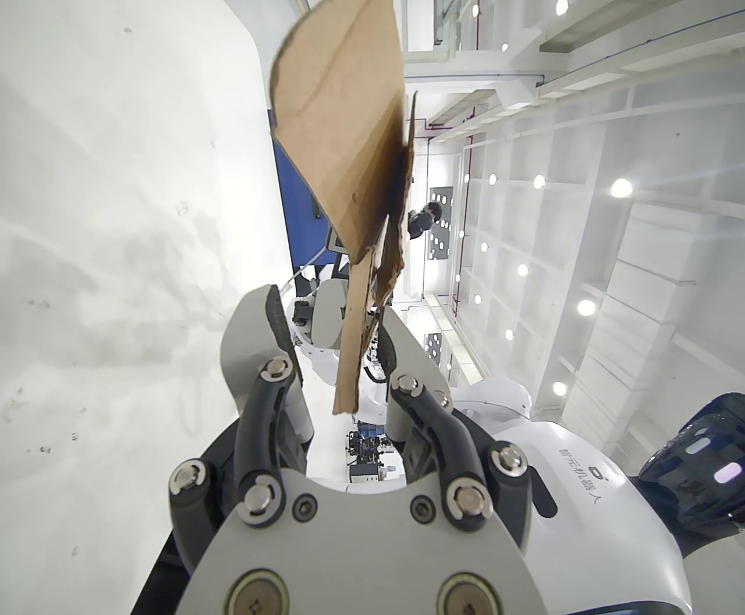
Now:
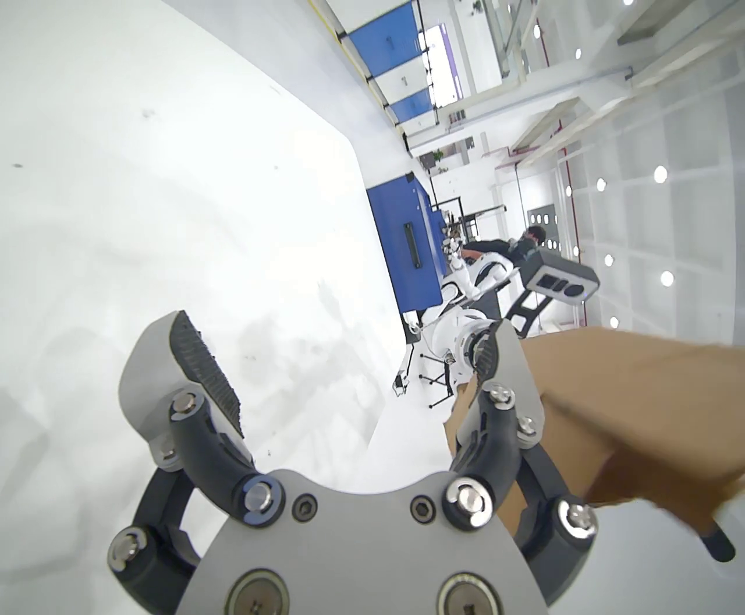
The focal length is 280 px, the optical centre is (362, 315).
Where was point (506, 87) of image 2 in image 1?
[436, 55]
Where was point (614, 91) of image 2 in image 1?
[524, 94]
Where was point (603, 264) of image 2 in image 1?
[479, 249]
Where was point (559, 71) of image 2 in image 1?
[485, 58]
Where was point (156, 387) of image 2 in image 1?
moved
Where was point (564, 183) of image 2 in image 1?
[464, 170]
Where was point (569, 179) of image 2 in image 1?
[469, 166]
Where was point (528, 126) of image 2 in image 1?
[447, 104]
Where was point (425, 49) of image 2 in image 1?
out of view
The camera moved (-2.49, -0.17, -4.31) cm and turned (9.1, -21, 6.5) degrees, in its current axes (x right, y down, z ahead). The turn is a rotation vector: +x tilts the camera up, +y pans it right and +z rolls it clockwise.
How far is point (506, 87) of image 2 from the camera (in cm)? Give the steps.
In image 1: (436, 55)
Lens distortion: too large to triangulate
Depth ≈ 487.1 cm
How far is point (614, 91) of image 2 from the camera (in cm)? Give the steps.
In image 1: (524, 94)
Lens distortion: too large to triangulate
Depth ≈ 426.4 cm
